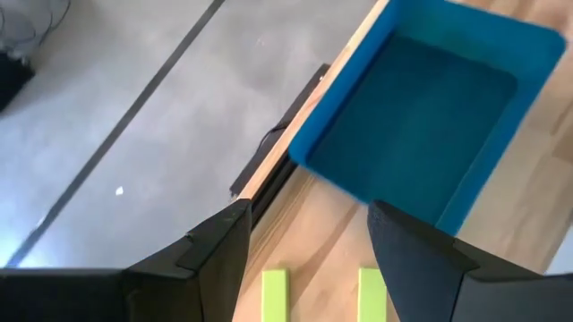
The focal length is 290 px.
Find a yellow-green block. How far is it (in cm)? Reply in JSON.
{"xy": [275, 277], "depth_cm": 33.5}
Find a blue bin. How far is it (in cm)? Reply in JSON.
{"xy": [406, 132], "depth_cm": 35.9}
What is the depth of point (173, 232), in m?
1.35
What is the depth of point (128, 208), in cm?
145.1
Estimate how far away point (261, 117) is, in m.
1.41
